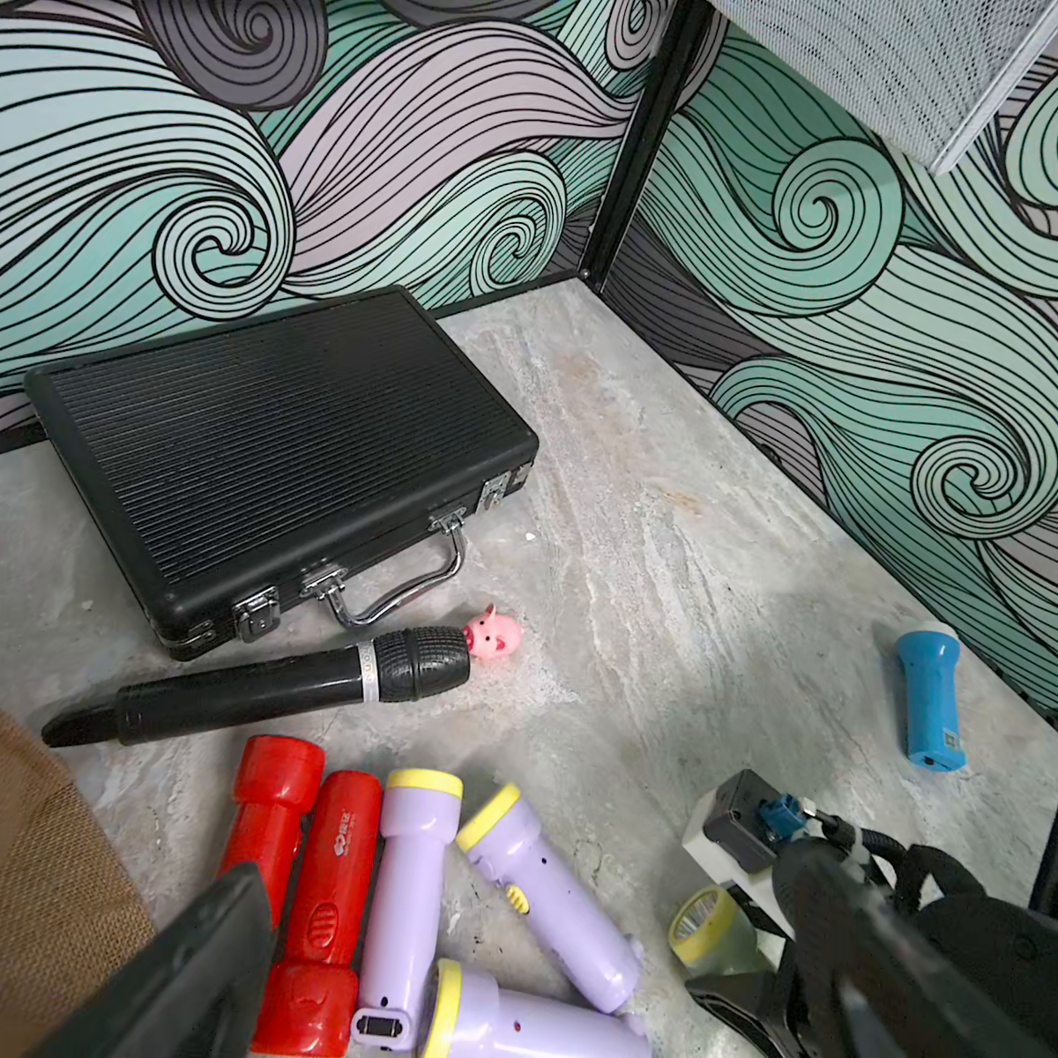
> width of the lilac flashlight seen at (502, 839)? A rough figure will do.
Roughly 4 cm.
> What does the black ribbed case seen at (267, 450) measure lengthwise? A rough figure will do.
Roughly 29 cm.
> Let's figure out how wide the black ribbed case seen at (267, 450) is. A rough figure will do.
Roughly 20 cm.
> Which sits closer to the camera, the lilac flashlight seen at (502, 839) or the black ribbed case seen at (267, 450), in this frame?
The lilac flashlight.
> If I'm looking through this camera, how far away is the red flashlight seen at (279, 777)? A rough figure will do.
Roughly 32 cm.
